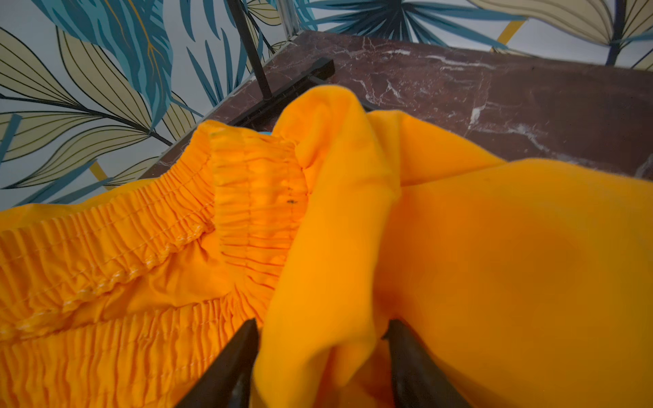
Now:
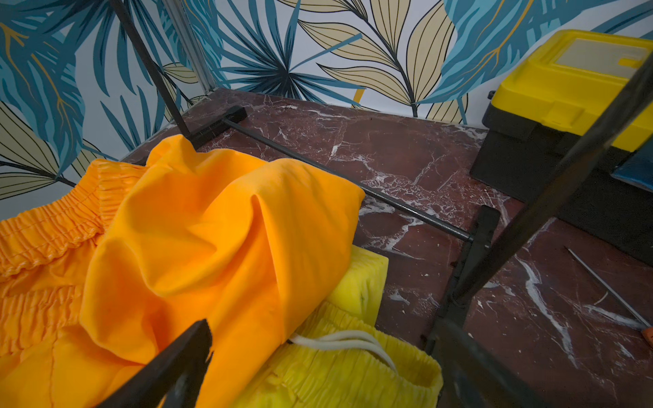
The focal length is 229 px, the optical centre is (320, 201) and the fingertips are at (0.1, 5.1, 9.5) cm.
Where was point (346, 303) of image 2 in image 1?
out of view
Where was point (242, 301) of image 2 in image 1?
out of view
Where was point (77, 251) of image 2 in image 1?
[179, 255]
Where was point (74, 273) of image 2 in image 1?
[178, 287]
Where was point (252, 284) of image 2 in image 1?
out of view
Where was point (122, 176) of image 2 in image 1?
[246, 157]
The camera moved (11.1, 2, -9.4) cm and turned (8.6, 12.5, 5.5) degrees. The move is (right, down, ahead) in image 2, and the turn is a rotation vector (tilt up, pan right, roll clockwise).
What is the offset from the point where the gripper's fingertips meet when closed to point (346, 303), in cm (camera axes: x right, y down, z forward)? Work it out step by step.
In image 1: out of view, so can't triangulate
Estimated depth ≈ 18.7 cm
Right of the camera ≈ 2.1 cm
Down from the camera ≈ 7.8 cm
Offset = (right, down, depth) − fingertips = (2.1, 7.8, 18.7) − (0.1, 5.1, 9.5) = (2.0, 2.7, 9.2) cm
Between the fingers? no
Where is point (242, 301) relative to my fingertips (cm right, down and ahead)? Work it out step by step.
In image 1: out of view, so can't triangulate
Estimated depth ≈ 14.9 cm
Right of the camera ≈ -5.1 cm
Down from the camera ≈ 6.1 cm
Offset = (right, down, depth) − fingertips = (-5.1, 6.1, 14.9) − (0.1, 5.1, 9.5) = (-5.2, 1.0, 5.4) cm
Between the fingers? no
